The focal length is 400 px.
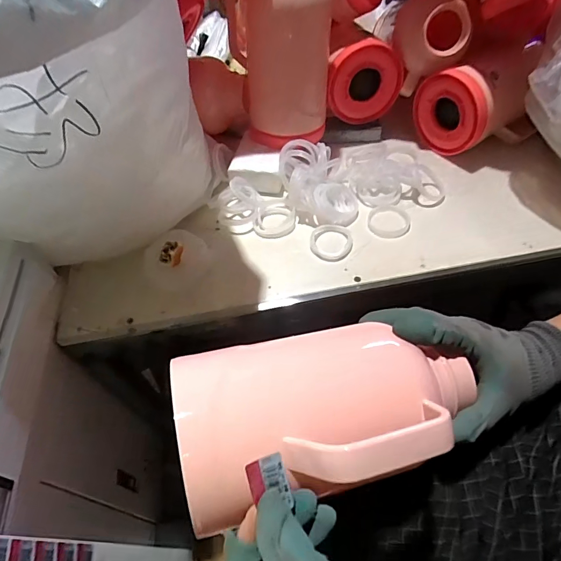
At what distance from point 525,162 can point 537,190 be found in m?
0.07

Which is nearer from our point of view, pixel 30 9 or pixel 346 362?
pixel 30 9

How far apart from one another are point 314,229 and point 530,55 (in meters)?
0.55

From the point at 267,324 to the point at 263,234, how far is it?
0.14m

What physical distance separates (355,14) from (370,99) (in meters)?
0.16

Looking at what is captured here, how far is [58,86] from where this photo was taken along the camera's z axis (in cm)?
31.3

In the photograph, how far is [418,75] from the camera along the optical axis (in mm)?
770

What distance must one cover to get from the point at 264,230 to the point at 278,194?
0.343 feet

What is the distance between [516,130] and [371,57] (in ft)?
0.99

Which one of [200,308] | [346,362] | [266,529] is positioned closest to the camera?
[266,529]

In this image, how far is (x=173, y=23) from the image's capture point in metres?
0.38

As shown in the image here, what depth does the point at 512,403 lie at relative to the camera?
35.9 centimetres

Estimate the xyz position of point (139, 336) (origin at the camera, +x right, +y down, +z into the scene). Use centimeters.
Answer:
(-19.9, 7.9, 57.1)

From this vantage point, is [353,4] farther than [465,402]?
Yes

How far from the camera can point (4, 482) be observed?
38.8 centimetres

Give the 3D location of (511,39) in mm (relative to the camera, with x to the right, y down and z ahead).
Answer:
(449, -469, 788)

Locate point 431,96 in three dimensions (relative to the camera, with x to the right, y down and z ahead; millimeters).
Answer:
(267, -325, 716)

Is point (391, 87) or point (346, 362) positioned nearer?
point (346, 362)

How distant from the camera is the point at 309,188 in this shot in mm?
666

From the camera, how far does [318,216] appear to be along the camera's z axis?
2.088ft

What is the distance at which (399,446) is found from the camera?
258mm

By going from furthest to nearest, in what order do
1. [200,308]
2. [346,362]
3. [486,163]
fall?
[486,163] → [200,308] → [346,362]

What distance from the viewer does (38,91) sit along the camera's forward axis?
307 millimetres
